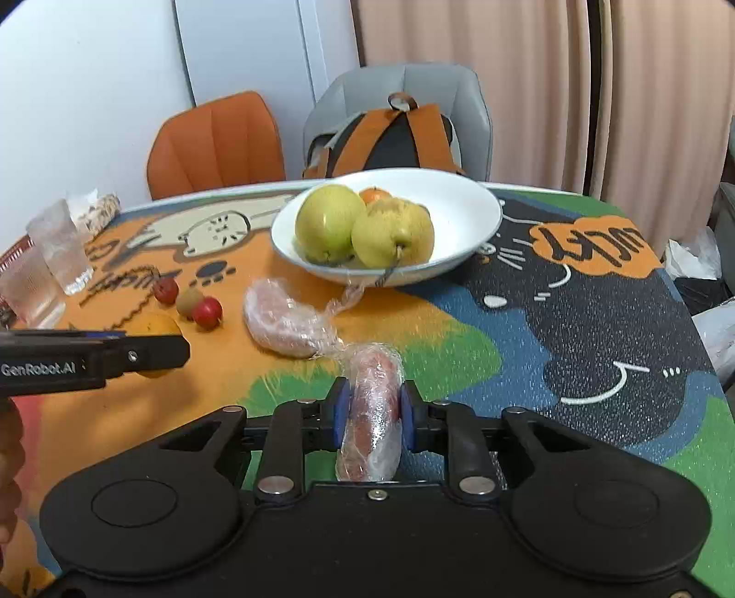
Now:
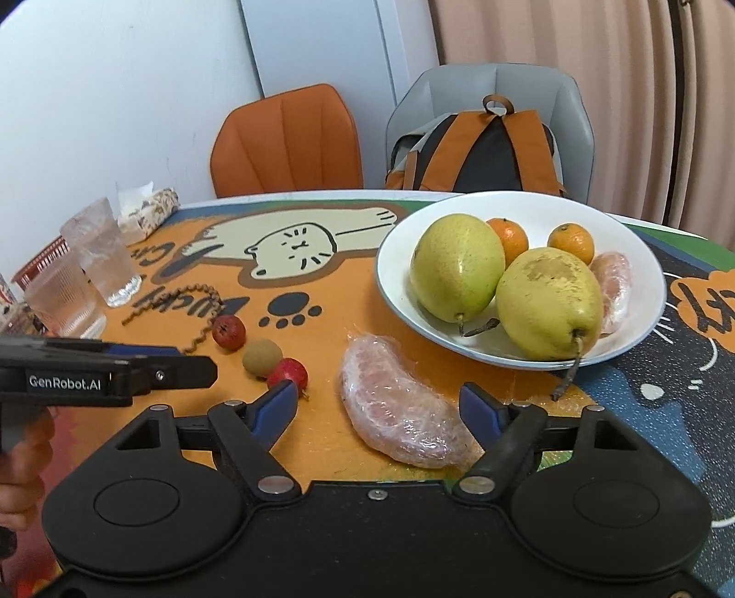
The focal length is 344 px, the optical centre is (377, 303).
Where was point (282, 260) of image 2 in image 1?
[207, 241]
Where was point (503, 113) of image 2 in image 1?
[407, 108]
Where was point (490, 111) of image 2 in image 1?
[395, 107]
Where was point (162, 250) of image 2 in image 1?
[109, 246]
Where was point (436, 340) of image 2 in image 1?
[305, 266]
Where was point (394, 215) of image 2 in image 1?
hidden
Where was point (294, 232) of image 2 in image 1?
[218, 220]
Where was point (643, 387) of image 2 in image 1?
[487, 298]
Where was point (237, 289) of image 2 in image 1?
[172, 265]
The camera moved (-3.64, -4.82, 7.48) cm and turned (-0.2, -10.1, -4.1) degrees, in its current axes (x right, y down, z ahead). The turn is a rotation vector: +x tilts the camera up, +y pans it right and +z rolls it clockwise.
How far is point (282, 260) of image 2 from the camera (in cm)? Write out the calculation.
In image 1: (207, 241)
Lens distortion: too large to triangulate
Depth by eye ≈ 34.5 cm
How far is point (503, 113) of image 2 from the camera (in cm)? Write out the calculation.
In image 1: (407, 108)
Lens distortion: too large to triangulate
Depth by eye ≈ 57.1 cm
